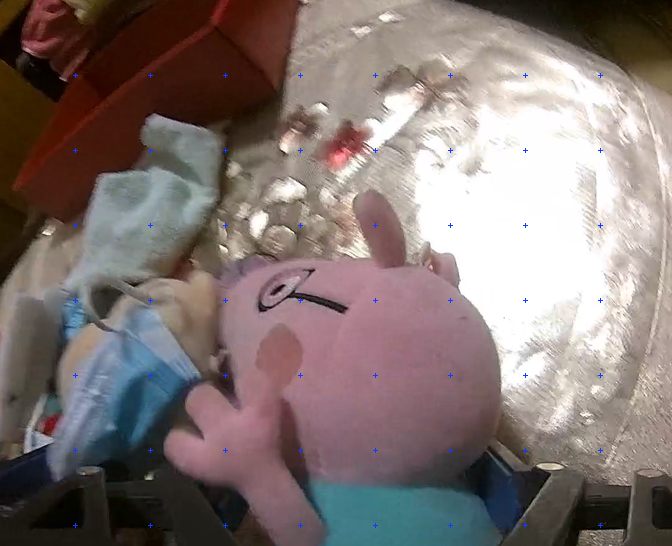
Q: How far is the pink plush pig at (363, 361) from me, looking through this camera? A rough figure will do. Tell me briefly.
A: Approximately 4 inches.
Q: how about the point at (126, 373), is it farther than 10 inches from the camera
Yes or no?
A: No
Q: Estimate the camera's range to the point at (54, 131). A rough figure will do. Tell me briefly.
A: The camera is 16 inches from the point at (54, 131).
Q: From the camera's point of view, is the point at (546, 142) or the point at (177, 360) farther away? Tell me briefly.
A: the point at (546, 142)
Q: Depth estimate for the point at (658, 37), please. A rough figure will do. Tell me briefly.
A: I'd estimate 19 inches.
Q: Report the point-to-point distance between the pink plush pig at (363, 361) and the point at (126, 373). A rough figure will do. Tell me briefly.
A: Close to 4 inches.
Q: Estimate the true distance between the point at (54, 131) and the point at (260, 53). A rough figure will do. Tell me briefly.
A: Somewhere around 11 inches.
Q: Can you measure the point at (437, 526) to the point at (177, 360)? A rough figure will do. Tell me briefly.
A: I get 4 inches.
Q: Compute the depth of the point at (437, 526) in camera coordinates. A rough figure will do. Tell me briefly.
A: Around 3 inches.
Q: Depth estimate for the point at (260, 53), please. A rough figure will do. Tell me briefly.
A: Looks like 11 inches.
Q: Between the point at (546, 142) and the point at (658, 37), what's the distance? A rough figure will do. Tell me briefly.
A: Around 21 inches.
